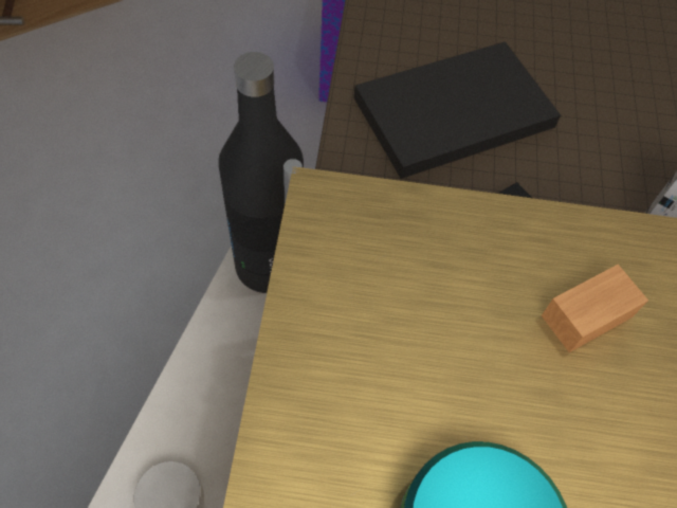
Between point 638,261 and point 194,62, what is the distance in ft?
6.357

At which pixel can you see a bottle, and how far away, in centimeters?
[255,171], 59.4 centimeters

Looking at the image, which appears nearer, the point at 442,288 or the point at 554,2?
the point at 442,288

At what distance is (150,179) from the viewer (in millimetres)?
1959

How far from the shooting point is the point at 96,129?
2.038 meters

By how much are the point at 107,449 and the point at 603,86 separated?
1271mm

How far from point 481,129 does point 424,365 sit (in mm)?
515

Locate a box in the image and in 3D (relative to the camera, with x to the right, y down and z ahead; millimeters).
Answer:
[454,108], at (146, -184, 885)

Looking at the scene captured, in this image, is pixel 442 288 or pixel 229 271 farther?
pixel 229 271

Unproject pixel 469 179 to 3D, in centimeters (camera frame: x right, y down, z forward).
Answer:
(16.1, -9.2, 86.2)

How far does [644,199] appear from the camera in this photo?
85.9 cm

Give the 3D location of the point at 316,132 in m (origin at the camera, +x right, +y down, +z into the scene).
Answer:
(-0.064, -0.358, 2.072)

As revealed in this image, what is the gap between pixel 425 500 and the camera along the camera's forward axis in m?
0.349

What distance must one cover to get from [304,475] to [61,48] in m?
2.139

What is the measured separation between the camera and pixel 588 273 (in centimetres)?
46.0

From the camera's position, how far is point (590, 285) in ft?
1.403

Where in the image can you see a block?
[593, 307]

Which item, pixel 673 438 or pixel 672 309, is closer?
pixel 673 438

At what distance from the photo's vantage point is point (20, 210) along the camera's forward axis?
6.193 ft

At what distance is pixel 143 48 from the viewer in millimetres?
2211
